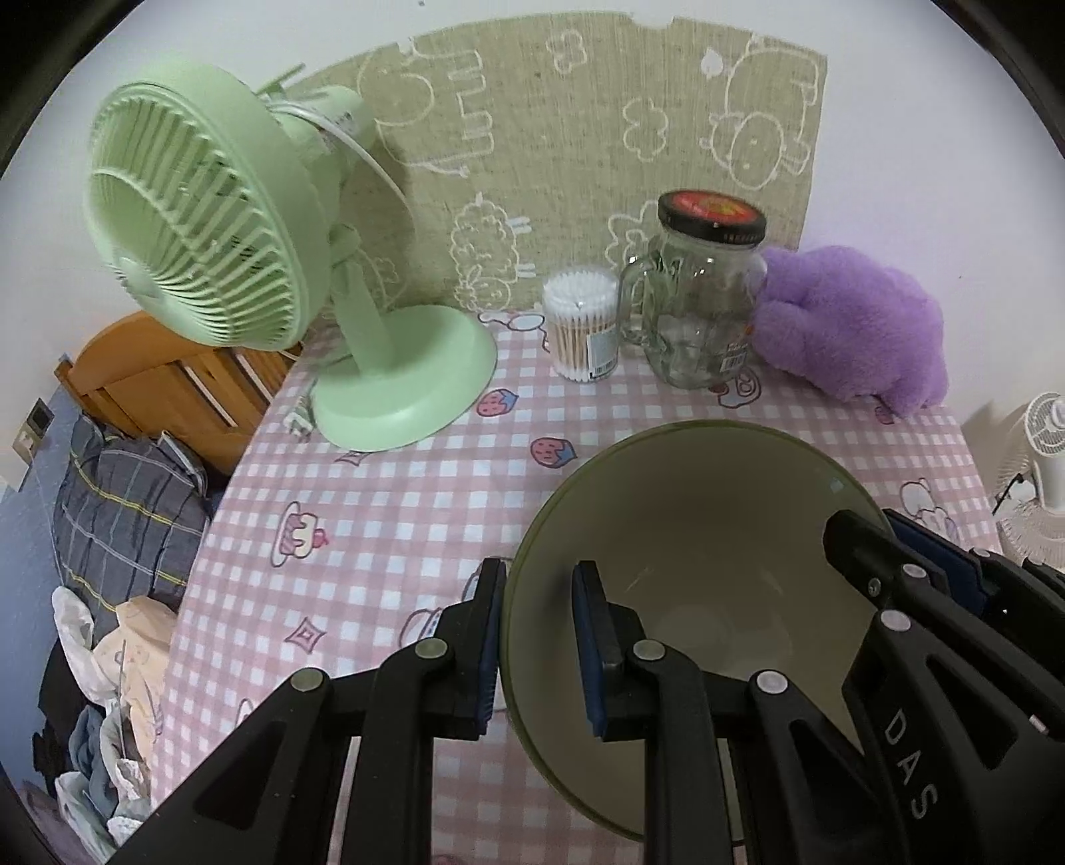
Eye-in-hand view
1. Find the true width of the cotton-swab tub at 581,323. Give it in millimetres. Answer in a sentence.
To grasp the cotton-swab tub at 581,323, the gripper must open about 52 mm.
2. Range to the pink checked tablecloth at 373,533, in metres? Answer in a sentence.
The depth of the pink checked tablecloth at 373,533 is 0.261 m.
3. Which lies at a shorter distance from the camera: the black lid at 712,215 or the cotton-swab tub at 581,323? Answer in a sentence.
Looking at the black lid at 712,215 and the cotton-swab tub at 581,323, the camera sits closer to the black lid.
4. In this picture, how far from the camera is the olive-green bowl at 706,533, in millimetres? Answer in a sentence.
The distance between the lens and the olive-green bowl at 706,533 is 146 mm.
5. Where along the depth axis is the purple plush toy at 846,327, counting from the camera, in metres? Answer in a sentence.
From the lens, the purple plush toy at 846,327 is about 0.242 m away.
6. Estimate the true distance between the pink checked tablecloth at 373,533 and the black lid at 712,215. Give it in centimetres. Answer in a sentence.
A straight line from the pink checked tablecloth at 373,533 to the black lid at 712,215 would be 29.9 cm long.
